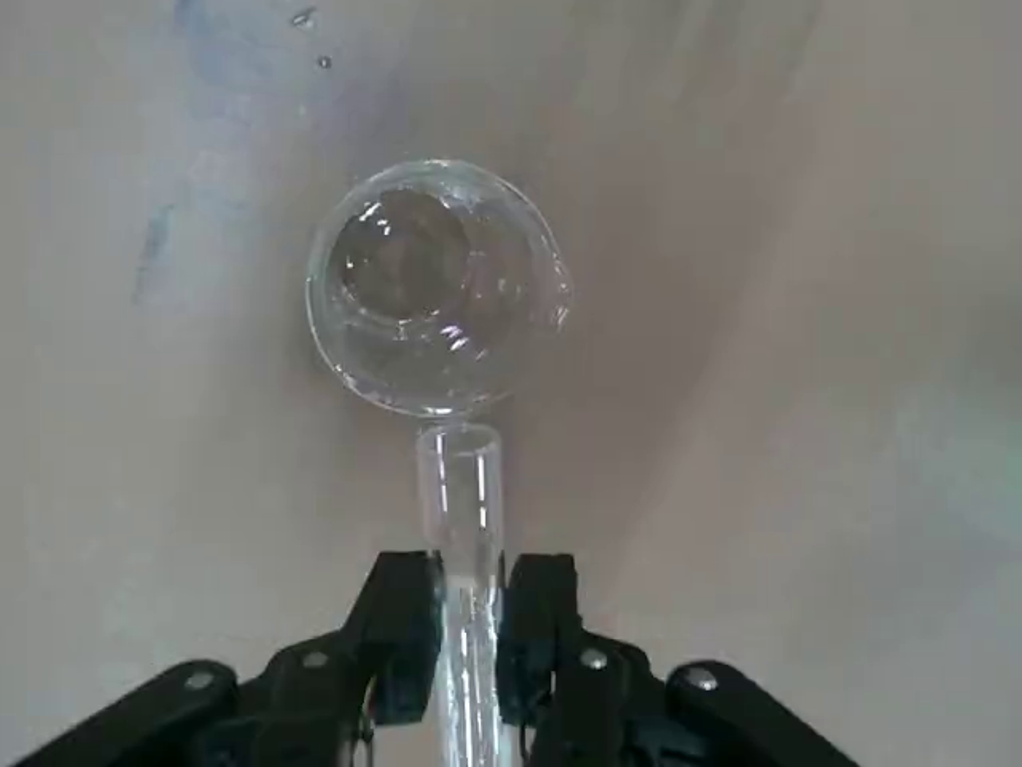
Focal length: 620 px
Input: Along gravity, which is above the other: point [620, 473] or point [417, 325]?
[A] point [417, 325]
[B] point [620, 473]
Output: A
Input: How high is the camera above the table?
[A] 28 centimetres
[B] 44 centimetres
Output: A
